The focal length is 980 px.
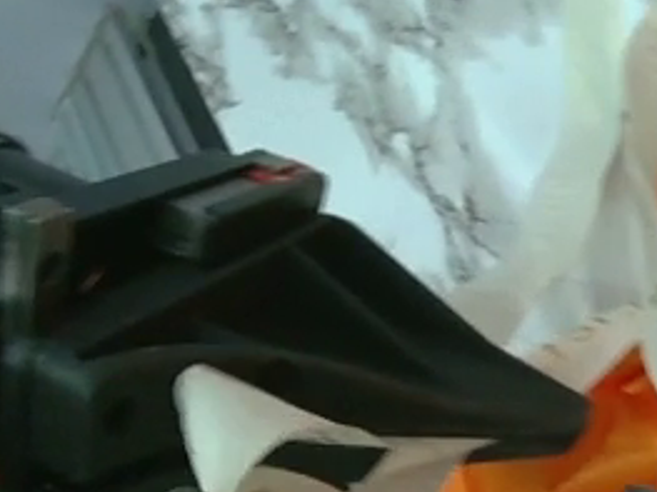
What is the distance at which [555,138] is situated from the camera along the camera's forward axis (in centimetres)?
37.1

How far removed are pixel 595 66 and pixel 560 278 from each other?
78mm

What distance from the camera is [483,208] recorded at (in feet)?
1.295

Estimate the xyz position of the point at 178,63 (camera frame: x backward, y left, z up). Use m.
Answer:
(-0.595, 0.084, 0.102)

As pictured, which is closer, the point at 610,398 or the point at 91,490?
the point at 91,490

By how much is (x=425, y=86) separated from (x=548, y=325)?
12.5 cm

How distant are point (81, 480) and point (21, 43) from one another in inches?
20.99

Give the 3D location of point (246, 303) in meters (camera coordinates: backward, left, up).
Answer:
(-0.210, 0.017, -0.012)

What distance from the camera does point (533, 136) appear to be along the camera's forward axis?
0.379 metres

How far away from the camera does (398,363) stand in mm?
215

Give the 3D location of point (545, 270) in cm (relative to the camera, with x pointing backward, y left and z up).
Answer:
(-35.8, -8.0, -0.9)

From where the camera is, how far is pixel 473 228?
0.397m

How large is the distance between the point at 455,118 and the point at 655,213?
0.177 m

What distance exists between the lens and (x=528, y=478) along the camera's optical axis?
0.834 ft

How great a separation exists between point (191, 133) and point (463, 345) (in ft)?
1.212

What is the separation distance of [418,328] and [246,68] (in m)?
0.329

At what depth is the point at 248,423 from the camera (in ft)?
0.594

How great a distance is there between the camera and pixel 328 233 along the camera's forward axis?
0.775ft

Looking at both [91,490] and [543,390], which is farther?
[543,390]

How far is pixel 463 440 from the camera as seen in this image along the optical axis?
0.210 m
